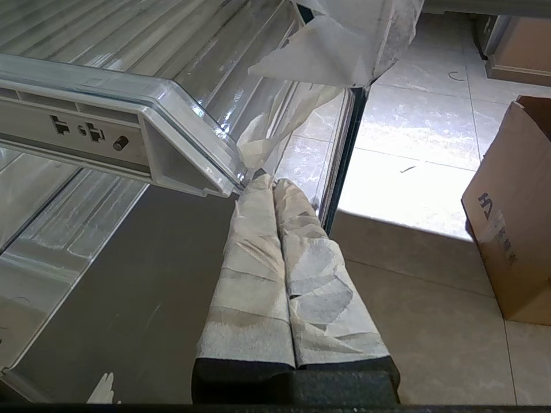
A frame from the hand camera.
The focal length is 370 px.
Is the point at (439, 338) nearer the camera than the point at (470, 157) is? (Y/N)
Y
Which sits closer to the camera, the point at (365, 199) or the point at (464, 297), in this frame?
the point at (464, 297)
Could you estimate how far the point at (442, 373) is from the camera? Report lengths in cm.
103.3 centimetres
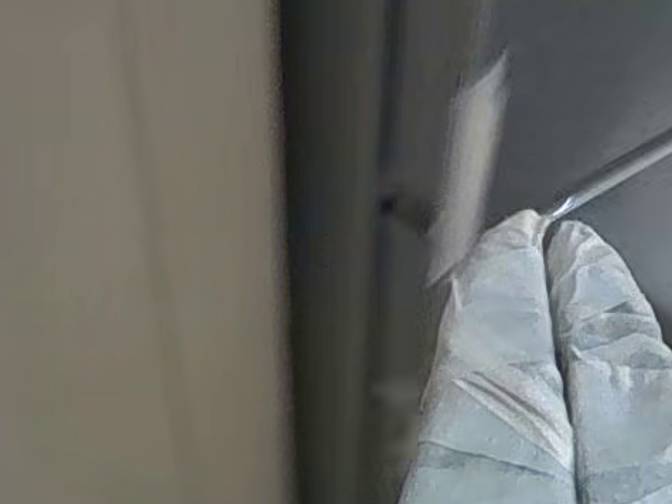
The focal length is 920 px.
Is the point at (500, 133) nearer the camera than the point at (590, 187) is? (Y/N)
Y
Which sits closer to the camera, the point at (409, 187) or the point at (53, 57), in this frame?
the point at (53, 57)
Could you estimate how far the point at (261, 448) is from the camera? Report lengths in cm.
48.6 centimetres
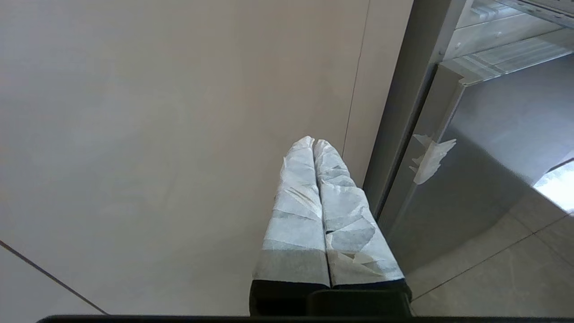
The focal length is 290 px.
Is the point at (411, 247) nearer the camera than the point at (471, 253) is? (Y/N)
Y
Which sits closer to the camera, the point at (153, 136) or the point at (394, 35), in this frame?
the point at (153, 136)
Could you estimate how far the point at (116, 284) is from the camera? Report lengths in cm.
44.6 centimetres
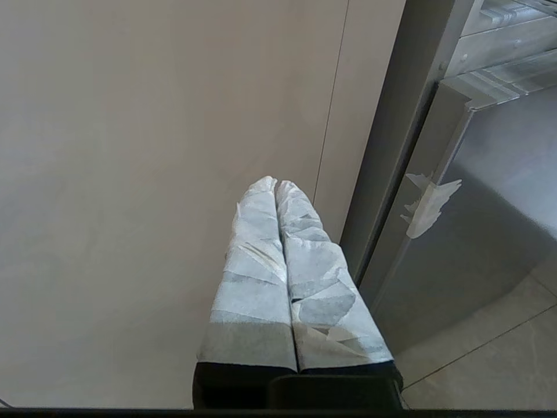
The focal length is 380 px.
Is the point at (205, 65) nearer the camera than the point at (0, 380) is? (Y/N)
Y
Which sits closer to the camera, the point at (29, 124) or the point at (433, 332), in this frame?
the point at (29, 124)
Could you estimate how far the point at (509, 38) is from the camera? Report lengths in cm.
39.5 centimetres
